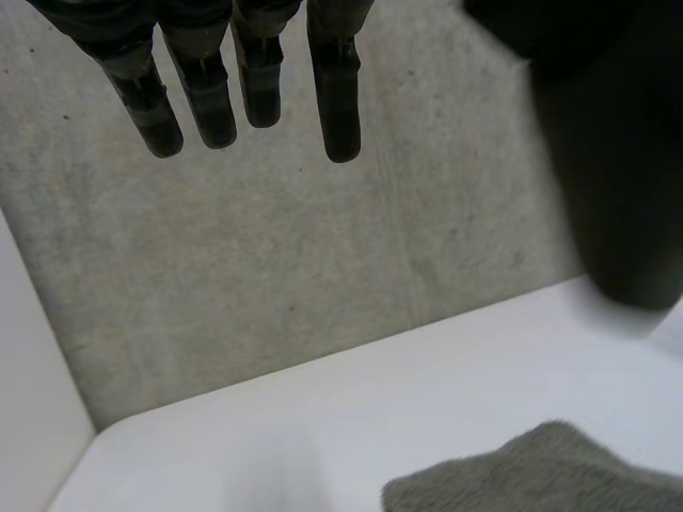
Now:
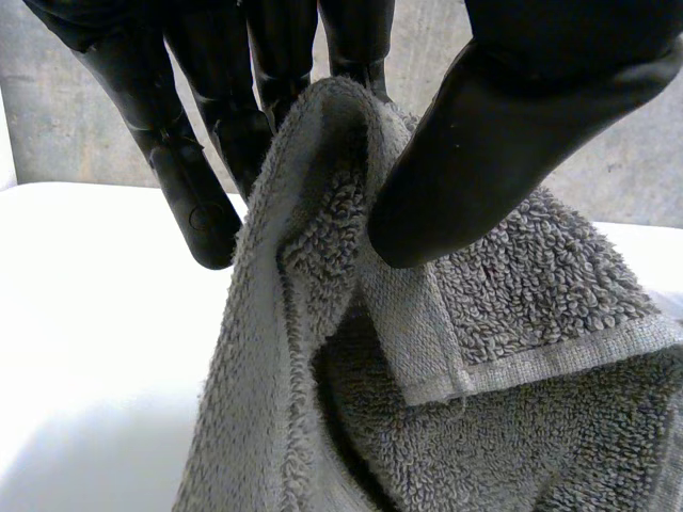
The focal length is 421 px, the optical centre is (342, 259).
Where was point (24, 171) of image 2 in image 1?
[98, 419]
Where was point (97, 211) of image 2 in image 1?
[165, 444]
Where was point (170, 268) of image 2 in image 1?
[238, 494]
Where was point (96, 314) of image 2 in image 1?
out of view
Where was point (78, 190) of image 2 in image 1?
[145, 423]
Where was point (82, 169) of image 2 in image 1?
[143, 398]
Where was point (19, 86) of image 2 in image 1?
[79, 354]
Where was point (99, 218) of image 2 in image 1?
[168, 452]
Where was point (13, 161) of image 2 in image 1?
[87, 414]
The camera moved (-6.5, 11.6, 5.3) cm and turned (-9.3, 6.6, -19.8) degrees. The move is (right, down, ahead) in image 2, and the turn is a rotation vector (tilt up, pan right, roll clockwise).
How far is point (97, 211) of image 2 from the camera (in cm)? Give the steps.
Same point in image 1: (165, 444)
Lens distortion: small
With the camera's turn undone = (165, 444) rotated by (9.3, -6.6, 19.8) degrees = (72, 299)
Disparity in y = 299 − 211 = 88 px
Pixels from centre = 299 − 259 = 40 px
Depth = (focal length × move down − pixels from centre × move ahead) ÷ disparity = (421 × 11.6 − 40 × 5.3) ÷ 88 = (4883.6 − 212) ÷ 88 = 4671.6 ÷ 88 = 53.1 cm
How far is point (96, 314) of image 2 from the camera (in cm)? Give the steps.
Same point in image 1: out of view, so can't triangulate
Estimated depth ≈ 34.8 cm
